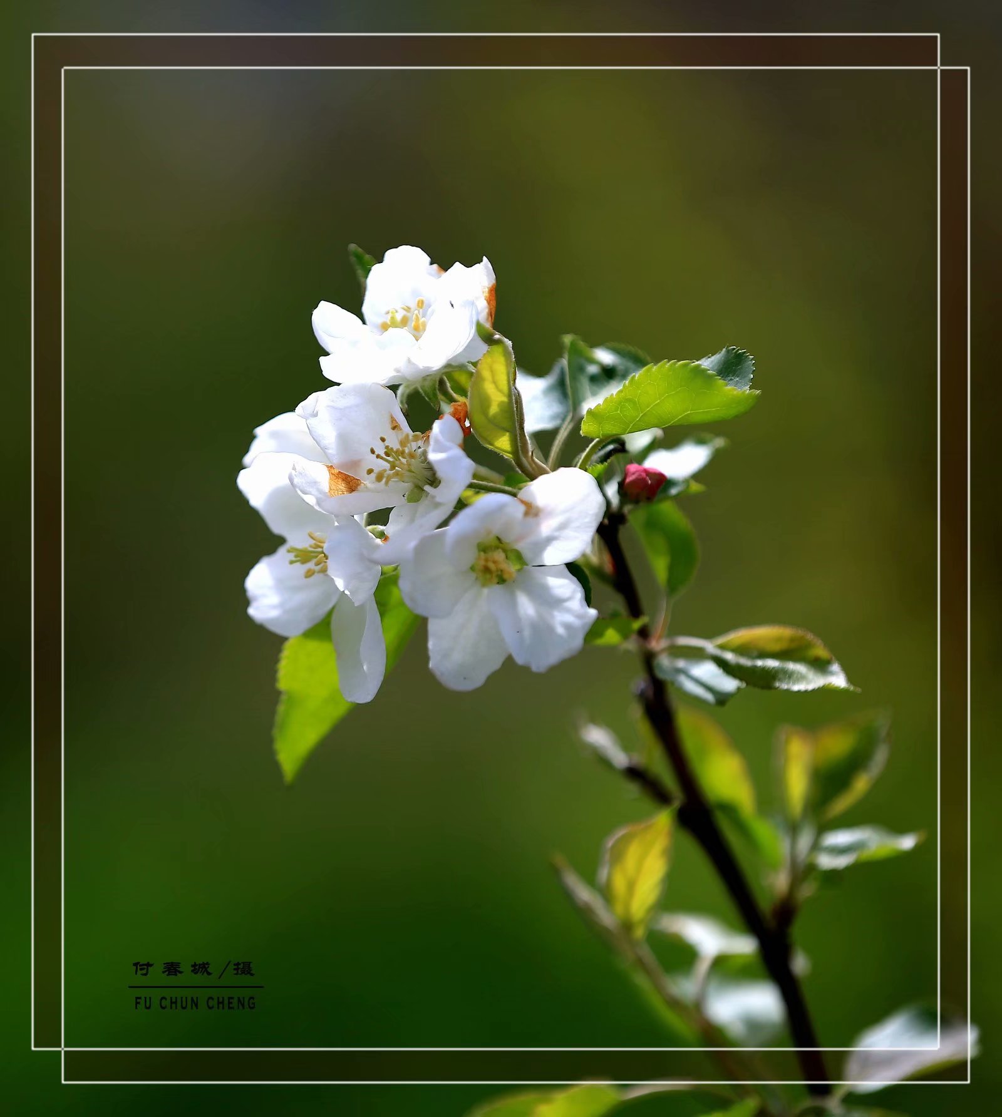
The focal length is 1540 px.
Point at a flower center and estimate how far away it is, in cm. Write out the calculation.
Pixel: (403, 464)
Opposite edges: (370, 446), (434, 485)
Apparent size = √((434 - 370)² + (485 - 446)²) = 75 px
Real size ≈ 1.4 cm
Distance = focal length · real size / apparent size = 1540 · 1.4 / 75 = 28.7 cm
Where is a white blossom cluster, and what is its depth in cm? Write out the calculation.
Pixel: (419, 491)
Opposite edges: (369, 273), (470, 688)
Apparent size = √((470 - 369)² + (688 - 273)²) = 427 px
Real size ≈ 7.6 cm
Distance = focal length · real size / apparent size = 1540 · 7.6 / 427 = 27.4 cm
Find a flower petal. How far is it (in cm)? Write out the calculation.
Pixel: (542, 615)
Opposite edges: (521, 571), (561, 659)
Apparent size = √((561 - 521)² + (659 - 571)²) = 97 px
Real size ≈ 1.7 cm
Distance = focal length · real size / apparent size = 1540 · 1.7 / 97 = 27.0 cm
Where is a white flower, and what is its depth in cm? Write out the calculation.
Pixel: (313, 561)
Opposite edges: (259, 427), (366, 699)
Apparent size = √((366 - 259)² + (699 - 427)²) = 292 px
Real size ≈ 5.6 cm
Distance = focal length · real size / apparent size = 1540 · 5.6 / 292 = 29.5 cm
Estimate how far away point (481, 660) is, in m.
0.270
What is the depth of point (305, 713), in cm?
31.3
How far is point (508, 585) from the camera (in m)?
0.272
